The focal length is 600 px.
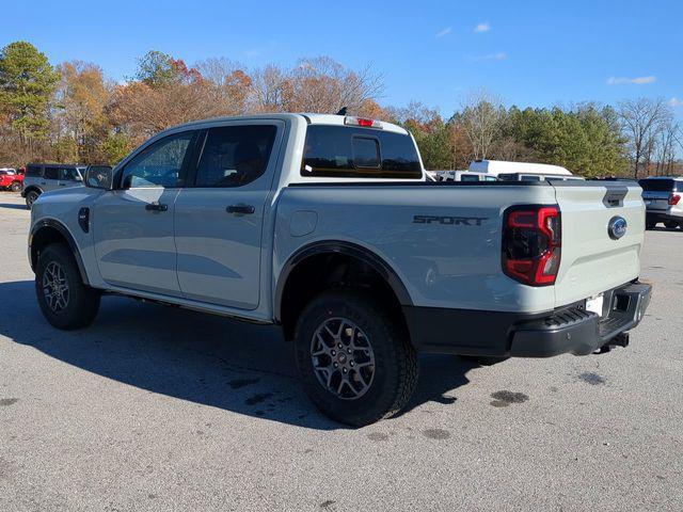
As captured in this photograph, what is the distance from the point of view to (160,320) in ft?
21.1

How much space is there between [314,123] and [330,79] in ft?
127

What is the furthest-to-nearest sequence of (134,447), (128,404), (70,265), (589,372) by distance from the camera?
1. (70,265)
2. (589,372)
3. (128,404)
4. (134,447)

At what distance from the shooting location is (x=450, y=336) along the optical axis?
3.34 metres

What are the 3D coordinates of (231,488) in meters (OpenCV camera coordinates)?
(-0.55, 1.17, 3.03)

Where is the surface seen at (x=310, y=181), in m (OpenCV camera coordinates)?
(-0.22, -0.53, 4.29)

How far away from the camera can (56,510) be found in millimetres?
2828

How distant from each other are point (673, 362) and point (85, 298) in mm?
5308

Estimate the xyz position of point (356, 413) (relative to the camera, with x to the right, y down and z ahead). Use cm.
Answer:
(10, 97, 372)

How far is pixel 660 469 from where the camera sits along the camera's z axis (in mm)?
3219

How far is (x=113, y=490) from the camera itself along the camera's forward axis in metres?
3.00

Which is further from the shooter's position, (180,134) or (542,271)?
(180,134)

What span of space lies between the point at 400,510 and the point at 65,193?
15.0 ft

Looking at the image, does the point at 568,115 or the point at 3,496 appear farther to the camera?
the point at 568,115

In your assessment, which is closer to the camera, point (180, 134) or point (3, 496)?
point (3, 496)

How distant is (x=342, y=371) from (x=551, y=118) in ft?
196

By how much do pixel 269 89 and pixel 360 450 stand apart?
4428 centimetres

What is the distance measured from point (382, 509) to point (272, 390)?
1.71 metres

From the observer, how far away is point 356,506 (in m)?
2.87

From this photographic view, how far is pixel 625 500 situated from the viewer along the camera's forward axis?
9.58ft

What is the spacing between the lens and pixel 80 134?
195 ft

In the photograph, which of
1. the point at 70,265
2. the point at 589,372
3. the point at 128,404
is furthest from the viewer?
the point at 70,265

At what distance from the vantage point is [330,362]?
3.88 metres
